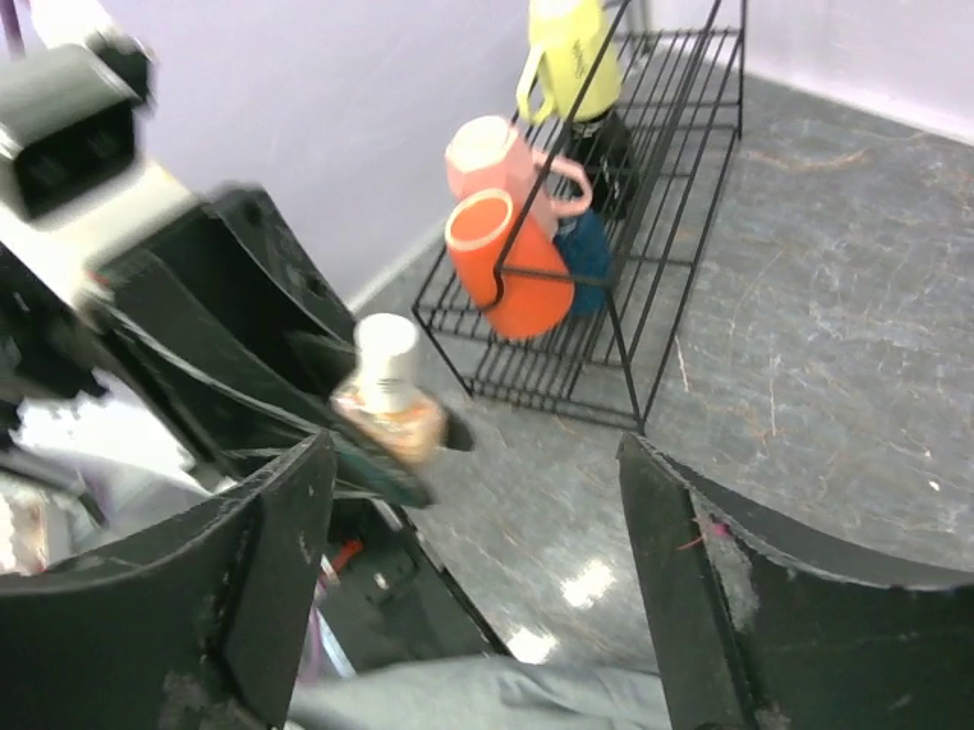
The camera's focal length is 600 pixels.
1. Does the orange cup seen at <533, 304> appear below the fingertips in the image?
no
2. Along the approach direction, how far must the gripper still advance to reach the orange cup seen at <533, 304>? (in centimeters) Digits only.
26.0
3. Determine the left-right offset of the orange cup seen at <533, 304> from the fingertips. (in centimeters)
right: 4.2
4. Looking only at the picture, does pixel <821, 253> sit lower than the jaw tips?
no
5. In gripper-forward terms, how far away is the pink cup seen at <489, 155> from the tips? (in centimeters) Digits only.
35.7
